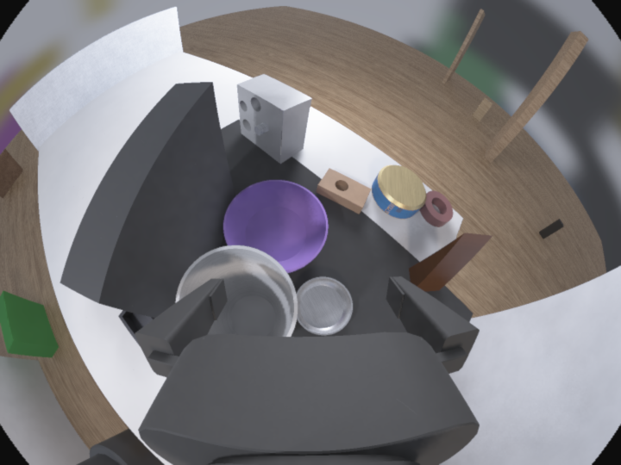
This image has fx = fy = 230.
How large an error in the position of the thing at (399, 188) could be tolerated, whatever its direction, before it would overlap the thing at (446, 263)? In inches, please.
3.0

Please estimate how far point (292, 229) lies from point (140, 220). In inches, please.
7.8

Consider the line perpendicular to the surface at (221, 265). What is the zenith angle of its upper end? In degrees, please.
88

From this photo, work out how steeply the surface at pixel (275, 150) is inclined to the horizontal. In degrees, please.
90

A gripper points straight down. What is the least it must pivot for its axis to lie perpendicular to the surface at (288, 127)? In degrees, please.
90

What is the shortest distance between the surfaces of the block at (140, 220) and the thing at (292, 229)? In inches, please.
0.3

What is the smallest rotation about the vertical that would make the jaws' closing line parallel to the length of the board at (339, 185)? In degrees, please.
28

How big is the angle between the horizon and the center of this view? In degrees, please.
63

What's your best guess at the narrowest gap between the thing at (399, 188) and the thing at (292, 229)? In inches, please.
3.8

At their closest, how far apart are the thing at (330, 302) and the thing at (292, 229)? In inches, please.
0.7

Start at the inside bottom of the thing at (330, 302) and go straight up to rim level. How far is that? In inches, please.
0.4

